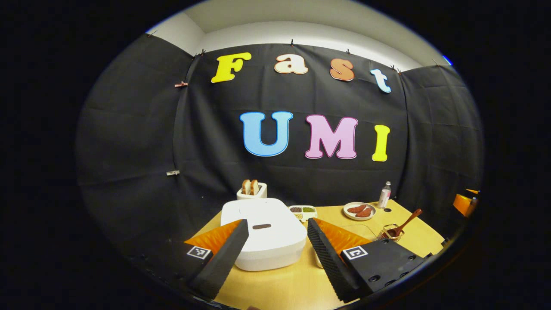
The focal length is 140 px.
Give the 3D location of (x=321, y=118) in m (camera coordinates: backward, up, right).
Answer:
(-0.787, 0.280, 0.279)

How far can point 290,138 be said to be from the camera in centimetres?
81.3

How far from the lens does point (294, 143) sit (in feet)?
2.672

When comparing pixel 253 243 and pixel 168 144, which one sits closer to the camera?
pixel 253 243

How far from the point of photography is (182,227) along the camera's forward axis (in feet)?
2.395

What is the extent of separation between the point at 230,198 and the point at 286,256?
2.200ft

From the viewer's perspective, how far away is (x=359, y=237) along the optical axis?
8.0 centimetres

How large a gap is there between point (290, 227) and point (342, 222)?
1.334 ft

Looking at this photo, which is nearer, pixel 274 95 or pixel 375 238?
pixel 375 238

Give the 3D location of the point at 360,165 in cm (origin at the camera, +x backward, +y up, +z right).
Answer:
(-78.1, -5.6, 55.3)

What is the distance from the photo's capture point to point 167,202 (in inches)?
26.11

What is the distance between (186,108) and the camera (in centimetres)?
78.1

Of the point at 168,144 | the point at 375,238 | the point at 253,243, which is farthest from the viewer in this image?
the point at 168,144

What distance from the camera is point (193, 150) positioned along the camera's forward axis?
820mm

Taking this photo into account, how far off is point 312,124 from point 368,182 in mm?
592

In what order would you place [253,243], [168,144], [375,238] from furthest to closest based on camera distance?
[168,144], [375,238], [253,243]

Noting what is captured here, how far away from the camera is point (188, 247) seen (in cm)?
6.2

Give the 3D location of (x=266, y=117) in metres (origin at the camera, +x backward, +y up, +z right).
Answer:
(-0.809, 0.284, -0.061)

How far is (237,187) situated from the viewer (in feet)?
2.766

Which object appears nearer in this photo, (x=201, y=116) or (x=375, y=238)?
(x=375, y=238)

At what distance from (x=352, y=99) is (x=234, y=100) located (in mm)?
796

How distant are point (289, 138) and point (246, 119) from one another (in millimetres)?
302

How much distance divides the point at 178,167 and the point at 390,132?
5.113 feet
